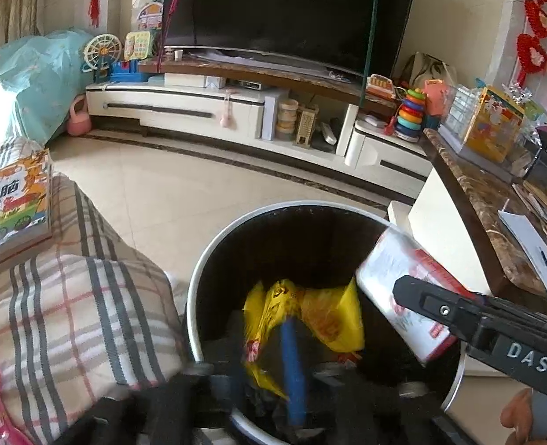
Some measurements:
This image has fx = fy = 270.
sensor-to-TV cabinet at (196,109) distance: 120.3 cm.
spatial distance the marble-topped table at (482,205) to the plaid-covered sofa at (68,303): 67.3 cm.
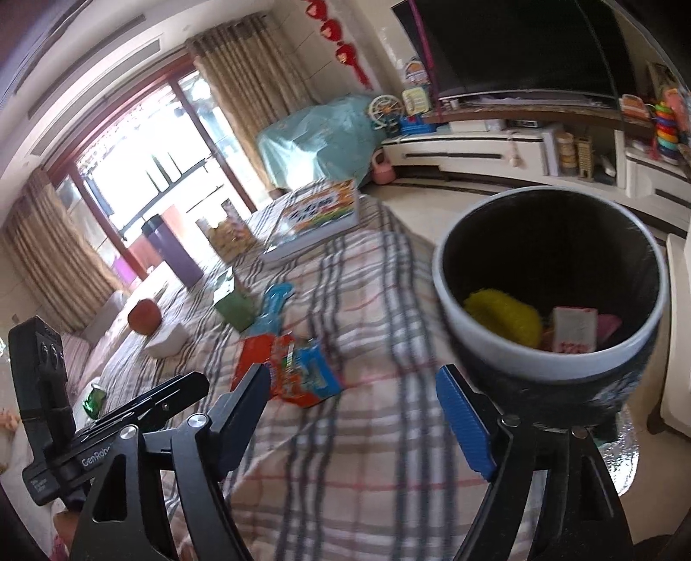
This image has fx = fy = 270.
sensor-to-round white trash bin at (549,358) distance: 10.7 cm.
spatial distance the green carton at (236,309) to the round white trash bin at (549,358): 29.7 cm.
